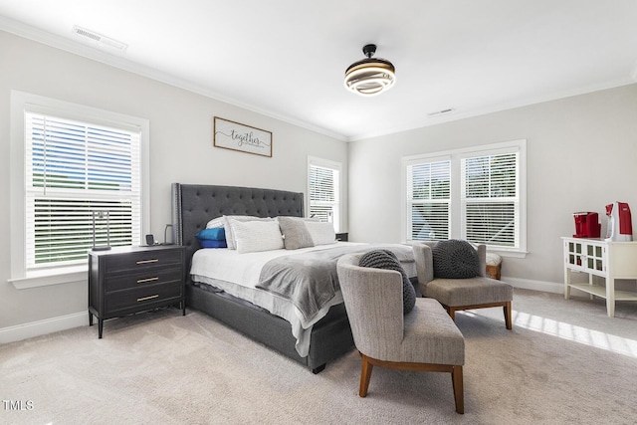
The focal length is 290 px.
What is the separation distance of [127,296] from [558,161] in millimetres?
5396

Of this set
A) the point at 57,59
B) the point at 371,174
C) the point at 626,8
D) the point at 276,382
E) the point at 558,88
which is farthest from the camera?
the point at 371,174

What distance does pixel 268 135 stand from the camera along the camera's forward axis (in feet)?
15.1

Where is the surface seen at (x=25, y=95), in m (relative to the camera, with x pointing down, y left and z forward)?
(-1.03, 2.57, 2.54)

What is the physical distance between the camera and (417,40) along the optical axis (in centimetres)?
270

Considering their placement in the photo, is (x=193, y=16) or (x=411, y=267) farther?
(x=411, y=267)

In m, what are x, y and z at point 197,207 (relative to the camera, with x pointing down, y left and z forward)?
(-0.06, 1.50, 3.59)

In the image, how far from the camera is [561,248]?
3939 mm

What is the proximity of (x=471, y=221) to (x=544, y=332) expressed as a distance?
230cm

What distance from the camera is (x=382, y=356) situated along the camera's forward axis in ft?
5.46

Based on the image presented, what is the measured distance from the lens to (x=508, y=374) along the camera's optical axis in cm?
197

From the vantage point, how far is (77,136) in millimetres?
2848

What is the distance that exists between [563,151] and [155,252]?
5.18m

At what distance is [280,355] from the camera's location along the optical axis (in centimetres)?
226

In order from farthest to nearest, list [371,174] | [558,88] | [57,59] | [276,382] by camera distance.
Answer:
[371,174], [558,88], [57,59], [276,382]

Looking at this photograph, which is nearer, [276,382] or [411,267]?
[276,382]

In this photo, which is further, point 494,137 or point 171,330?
point 494,137

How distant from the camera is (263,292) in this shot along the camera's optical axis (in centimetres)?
236

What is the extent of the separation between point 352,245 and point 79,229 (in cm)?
288

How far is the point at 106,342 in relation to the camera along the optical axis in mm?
2473

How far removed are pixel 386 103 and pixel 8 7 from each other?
3967 millimetres

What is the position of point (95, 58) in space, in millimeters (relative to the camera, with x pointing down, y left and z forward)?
(-1551, 2246, 2910)

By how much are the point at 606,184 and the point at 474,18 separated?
2.93 metres
